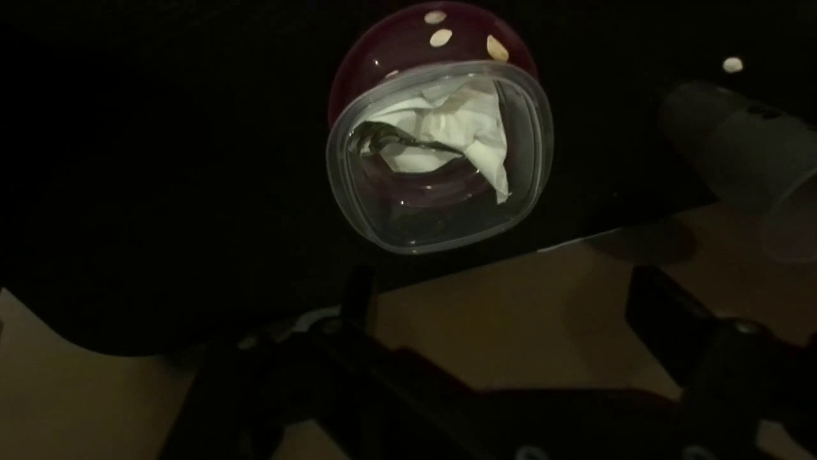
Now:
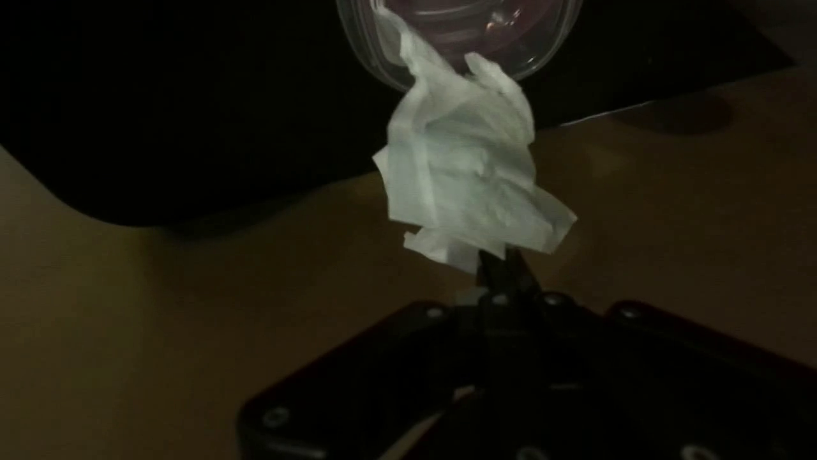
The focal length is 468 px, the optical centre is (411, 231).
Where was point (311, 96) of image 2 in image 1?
[302, 236]
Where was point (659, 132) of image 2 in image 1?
[629, 259]
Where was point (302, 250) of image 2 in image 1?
hidden
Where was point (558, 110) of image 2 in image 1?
[534, 238]
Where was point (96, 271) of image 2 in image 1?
[93, 404]
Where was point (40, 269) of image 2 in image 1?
[39, 402]
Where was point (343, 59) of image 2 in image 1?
[330, 205]
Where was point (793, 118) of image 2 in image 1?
[753, 247]
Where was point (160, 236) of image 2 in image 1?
[157, 365]
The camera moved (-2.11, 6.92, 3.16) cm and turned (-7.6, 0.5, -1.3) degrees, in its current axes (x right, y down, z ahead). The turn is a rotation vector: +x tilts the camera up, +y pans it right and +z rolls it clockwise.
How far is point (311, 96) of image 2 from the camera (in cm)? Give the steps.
In image 1: (302, 236)
Lens distortion: small
Without the rotation = (302, 236) rotated by (7.6, -0.5, 1.3) degrees = (297, 171)
Shift in y = 171 - 96 = 75 px
Pixels from centre = 171 - 231 = -60 px
Depth = (focal length * move down - pixels from centre * move ahead) / shift = (468 * 6.92 - (-60) * 3.16) / 75 = (3238.56 - (-189.6)) / 75 = 3428.16 / 75 = 45.7 cm
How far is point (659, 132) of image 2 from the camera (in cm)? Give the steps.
In image 1: (629, 259)
Lens distortion: small
Without the rotation = (629, 259) rotated by (7.6, -0.5, 1.3) degrees = (624, 202)
Shift in y = 202 - 132 = 70 px
Pixels from centre = 202 - 231 = -29 px
Depth = (focal length * move down - pixels from centre * move ahead) / shift = (468 * 6.92 - (-29) * 3.16) / 70 = (3238.56 - (-91.64)) / 70 = 3330.2 / 70 = 47.6 cm
